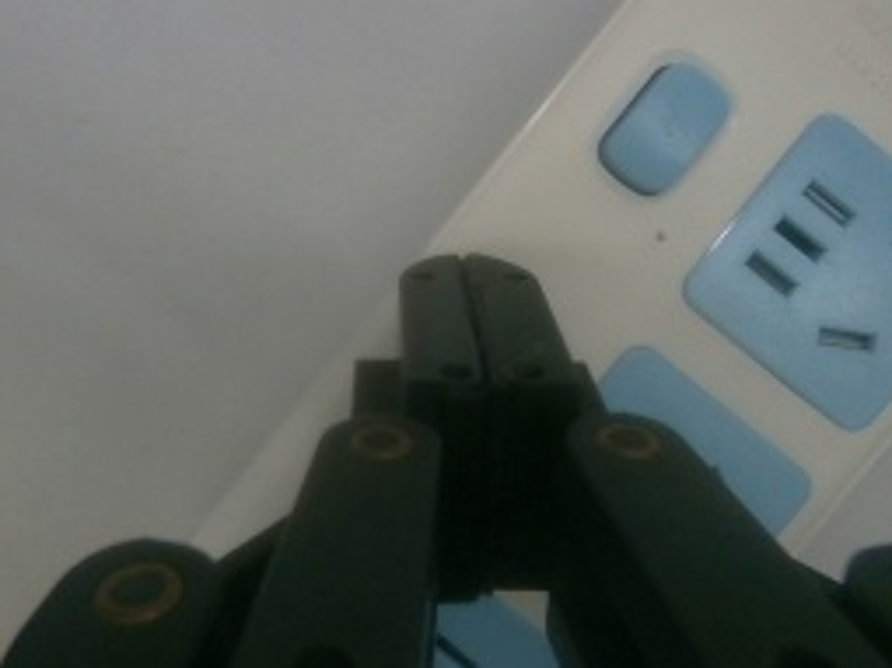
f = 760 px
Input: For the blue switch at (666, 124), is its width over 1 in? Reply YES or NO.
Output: NO.
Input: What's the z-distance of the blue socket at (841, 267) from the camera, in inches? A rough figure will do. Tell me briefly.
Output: In camera coordinates, the blue socket at (841, 267) has a depth of 4 in.
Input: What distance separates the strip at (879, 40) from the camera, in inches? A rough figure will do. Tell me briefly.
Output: The distance from the camera to the strip at (879, 40) is 4 in.
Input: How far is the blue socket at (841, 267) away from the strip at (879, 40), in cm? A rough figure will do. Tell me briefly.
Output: As the crow flies, the blue socket at (841, 267) to the strip at (879, 40) is 3 cm.
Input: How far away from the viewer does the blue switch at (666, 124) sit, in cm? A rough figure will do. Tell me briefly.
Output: From the viewpoint of this photo, the blue switch at (666, 124) is 11 cm away.
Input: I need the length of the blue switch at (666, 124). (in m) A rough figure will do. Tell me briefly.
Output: The real-world length of the blue switch at (666, 124) comes to approximately 0.02 m.
